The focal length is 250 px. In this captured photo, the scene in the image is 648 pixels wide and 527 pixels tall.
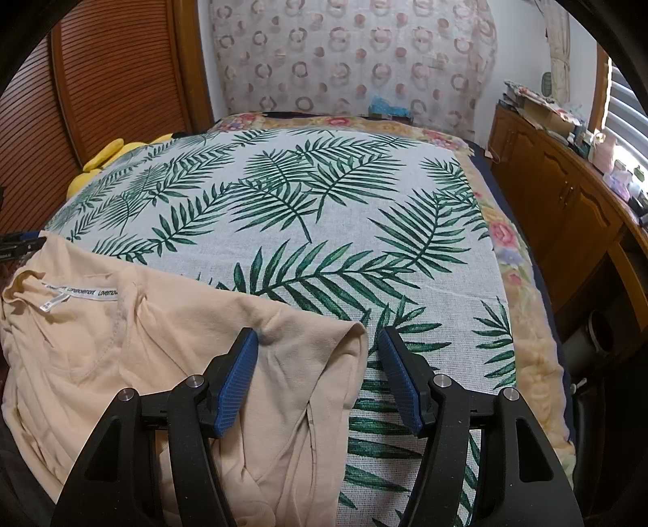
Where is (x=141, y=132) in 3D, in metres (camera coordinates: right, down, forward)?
(-0.828, -0.640, 0.824)

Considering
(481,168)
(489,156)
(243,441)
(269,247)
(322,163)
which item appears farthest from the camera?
(489,156)

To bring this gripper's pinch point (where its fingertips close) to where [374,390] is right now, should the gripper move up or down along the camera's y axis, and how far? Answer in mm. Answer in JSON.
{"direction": "down", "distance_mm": 21}

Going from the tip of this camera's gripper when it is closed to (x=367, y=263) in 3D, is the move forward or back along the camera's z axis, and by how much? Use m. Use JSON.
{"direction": "forward", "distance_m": 0.032}

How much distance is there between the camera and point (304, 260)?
16.5 cm

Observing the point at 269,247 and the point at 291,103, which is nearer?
the point at 269,247

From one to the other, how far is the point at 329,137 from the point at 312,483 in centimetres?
35.8

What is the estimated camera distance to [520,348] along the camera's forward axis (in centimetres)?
34.9

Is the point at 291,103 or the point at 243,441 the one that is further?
the point at 291,103

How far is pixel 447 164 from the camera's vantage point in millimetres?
258

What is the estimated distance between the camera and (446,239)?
0.174 m

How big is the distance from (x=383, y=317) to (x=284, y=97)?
221.1 centimetres

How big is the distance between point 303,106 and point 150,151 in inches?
71.41

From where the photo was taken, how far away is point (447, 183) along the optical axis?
228 millimetres

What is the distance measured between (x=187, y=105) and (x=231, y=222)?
4.603 feet

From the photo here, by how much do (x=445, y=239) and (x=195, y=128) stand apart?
153.4 cm

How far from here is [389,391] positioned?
0.106 metres

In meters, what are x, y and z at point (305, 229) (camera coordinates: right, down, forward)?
(-0.009, -0.030, 0.185)

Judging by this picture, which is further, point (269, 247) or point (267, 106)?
point (267, 106)

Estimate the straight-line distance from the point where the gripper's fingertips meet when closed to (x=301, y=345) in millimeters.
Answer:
22

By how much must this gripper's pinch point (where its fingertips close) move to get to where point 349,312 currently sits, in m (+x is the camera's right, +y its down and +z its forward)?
(0.017, -0.012, 0.008)

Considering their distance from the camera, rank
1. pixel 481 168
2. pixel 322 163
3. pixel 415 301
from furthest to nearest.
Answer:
pixel 481 168 → pixel 322 163 → pixel 415 301

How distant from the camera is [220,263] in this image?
16.5 centimetres

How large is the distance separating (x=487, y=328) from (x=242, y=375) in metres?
0.137

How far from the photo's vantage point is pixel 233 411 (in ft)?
0.246

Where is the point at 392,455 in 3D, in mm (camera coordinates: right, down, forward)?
(34, 84, 86)

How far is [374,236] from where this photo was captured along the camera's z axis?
0.584 ft
